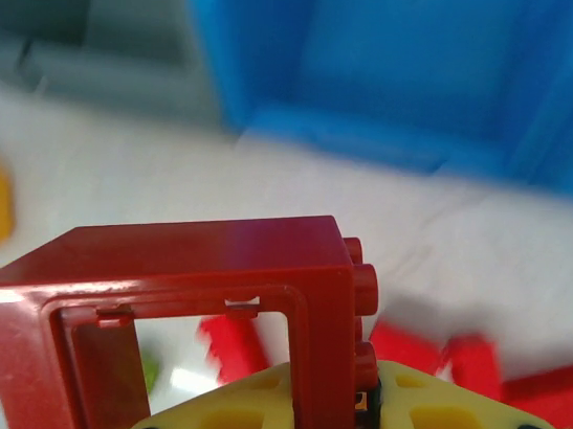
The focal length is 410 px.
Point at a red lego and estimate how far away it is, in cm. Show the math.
Position in the image: (394, 344)
Edge pixels: (371, 334), (441, 366)
Apparent span = √((441 − 371)² + (366 − 334)²) = 77 px
Actual span ≈ 4.1 cm
Distance from the camera = focal length × actual span ÷ apparent span = 410 × 4.1 ÷ 77 = 21.8 cm
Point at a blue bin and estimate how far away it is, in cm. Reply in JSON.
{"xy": [487, 75], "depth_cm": 24.3}
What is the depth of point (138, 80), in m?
0.216
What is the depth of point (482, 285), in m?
0.245
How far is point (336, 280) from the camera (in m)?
0.063
